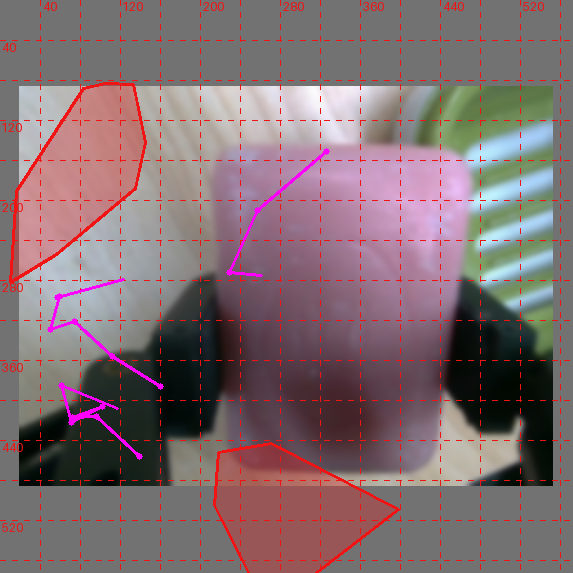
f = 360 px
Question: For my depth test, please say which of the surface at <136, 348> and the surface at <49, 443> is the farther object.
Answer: the surface at <136, 348>

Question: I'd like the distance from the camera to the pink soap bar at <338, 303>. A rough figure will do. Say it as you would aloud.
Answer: seven centimetres

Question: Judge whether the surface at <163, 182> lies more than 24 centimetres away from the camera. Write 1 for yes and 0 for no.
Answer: 0

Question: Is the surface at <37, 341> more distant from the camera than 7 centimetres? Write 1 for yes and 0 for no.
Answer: 1

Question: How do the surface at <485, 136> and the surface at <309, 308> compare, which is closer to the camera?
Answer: the surface at <309, 308>

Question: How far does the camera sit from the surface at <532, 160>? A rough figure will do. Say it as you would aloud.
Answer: thirteen centimetres

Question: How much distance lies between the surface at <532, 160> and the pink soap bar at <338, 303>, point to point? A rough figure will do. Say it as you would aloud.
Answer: twelve centimetres

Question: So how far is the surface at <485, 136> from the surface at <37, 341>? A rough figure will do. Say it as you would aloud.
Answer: nineteen centimetres

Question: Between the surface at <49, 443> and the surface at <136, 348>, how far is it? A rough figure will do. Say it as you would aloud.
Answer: ten centimetres

